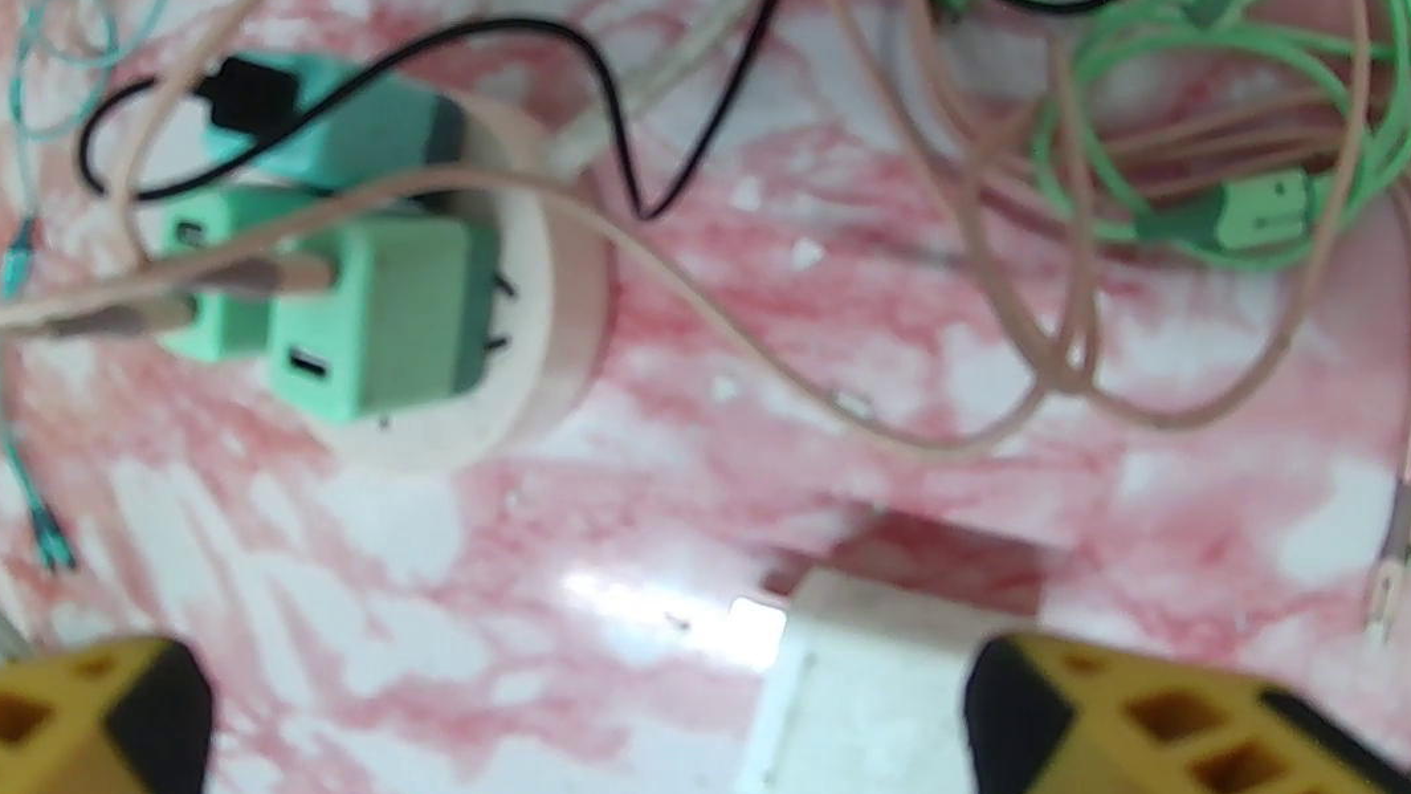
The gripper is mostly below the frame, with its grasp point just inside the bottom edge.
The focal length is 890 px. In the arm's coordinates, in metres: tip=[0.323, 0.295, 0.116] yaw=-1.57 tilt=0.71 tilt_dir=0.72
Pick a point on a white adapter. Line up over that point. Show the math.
White adapter: at (856, 740)
Spot straight below the gripper: (850, 505)
Gap right in the picture ≈ 0.011 m
Gap up in the picture ≈ -0.045 m
Picture right, in the arm's axes = (cos(yaw), sin(yaw)) = (cos(-1.57), sin(-1.57)) = (0.001, -1.000)
Picture up, in the arm's axes = (-sin(yaw), cos(yaw)) = (1.000, 0.001)
Move = gap right * picture right + gap up * picture up = 0.011 * (0.001, -1.000) + (-0.045) * (1.000, 0.001) = (-0.045, -0.011) m
New position = tip + move = (0.323, 0.295) + (-0.045, -0.011) = (0.278, 0.284) m
Distance to move = sqrt((-0.045)^2 + (-0.011)^2) = 0.046 m
Lined up before moving (within 0.02 m)? 0.046 >= 0.02, so no
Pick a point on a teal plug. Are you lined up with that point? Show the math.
Teal plug: at (396, 340)
Spot straight below the gripper: (850, 505)
Gap right in the picture ≈ -0.077 m
Gap up in the picture ≈ 0.040 m
Picture right, in the arm's axes = (cos(yaw), sin(yaw)) = (cos(-1.57), sin(-1.57)) = (0.001, -1.000)
Picture up, in the arm's axes = (-sin(yaw), cos(yaw)) = (1.000, 0.001)
Move = gap right * picture right + gap up * picture up = -0.077 * (0.001, -1.000) + 0.040 * (1.000, 0.001) = (0.040, 0.077) m
New position = tip + move = (0.323, 0.295) + (0.040, 0.077) = (0.363, 0.372) m
Distance to move = sqrt(0.040^2 + 0.077^2) = 0.087 m
Lined up (within 0.02 m)? 0.087 >= 0.02, so no
